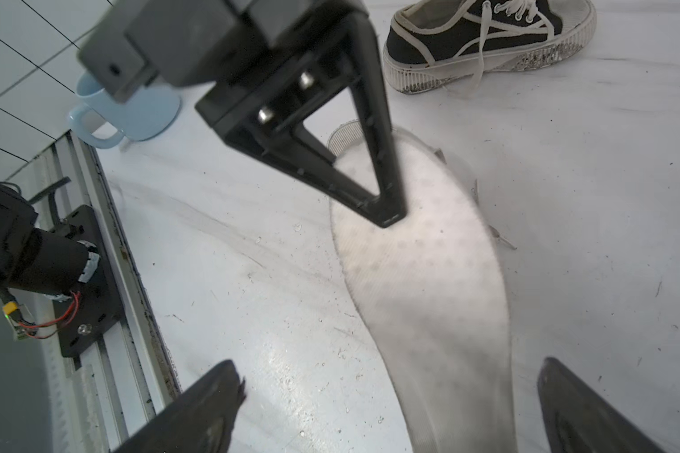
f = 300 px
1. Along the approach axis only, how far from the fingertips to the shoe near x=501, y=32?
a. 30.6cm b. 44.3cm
a
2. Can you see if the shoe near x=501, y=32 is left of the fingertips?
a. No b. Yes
a
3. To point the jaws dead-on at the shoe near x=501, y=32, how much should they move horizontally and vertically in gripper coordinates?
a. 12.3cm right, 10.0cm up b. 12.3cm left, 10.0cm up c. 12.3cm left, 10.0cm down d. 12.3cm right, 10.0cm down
a
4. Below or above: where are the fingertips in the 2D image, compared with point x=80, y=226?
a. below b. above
a
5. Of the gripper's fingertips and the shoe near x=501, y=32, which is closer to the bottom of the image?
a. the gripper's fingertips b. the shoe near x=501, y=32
a
